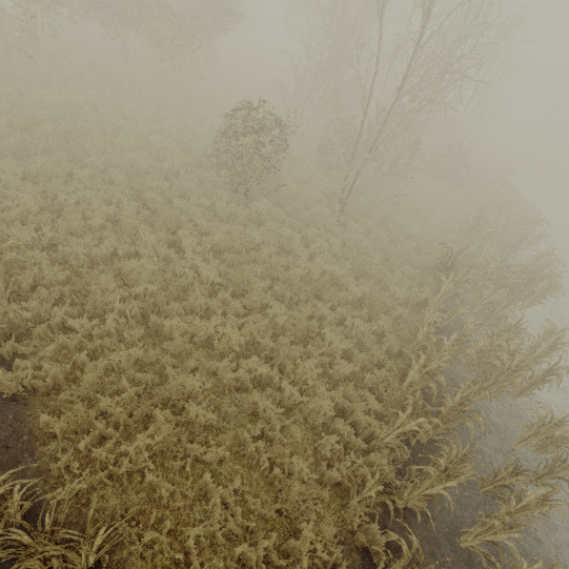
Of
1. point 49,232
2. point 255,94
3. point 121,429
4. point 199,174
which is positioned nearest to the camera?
point 121,429

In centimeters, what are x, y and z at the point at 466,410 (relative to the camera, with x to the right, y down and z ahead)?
(328, 226, 644)

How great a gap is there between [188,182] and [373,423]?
893cm

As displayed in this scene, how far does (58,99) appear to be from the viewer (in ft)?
40.5

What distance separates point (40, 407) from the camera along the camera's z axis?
5167 millimetres

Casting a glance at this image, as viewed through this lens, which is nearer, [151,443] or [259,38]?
[151,443]

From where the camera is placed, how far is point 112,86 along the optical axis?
1582 centimetres

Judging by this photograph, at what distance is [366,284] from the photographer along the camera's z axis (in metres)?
10.4

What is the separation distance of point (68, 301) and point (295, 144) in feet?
48.2

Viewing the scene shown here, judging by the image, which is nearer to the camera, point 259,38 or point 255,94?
point 255,94

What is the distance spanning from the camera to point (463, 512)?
21.5ft

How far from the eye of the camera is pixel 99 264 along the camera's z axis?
25.1 feet

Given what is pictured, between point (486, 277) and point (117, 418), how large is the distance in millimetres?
12323

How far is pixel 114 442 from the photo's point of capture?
510 centimetres

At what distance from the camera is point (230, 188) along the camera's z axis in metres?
12.1

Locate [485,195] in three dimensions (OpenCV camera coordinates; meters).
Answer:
(12.84, -5.83, 22.03)

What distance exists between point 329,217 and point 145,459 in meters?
9.86

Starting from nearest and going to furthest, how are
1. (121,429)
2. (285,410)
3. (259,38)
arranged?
(121,429) → (285,410) → (259,38)

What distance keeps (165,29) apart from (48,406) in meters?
18.5

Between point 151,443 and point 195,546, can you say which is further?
point 151,443

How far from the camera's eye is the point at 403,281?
427 inches

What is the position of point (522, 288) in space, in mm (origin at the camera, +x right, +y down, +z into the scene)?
(8334, 93, 12352)

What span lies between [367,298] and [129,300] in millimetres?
6206
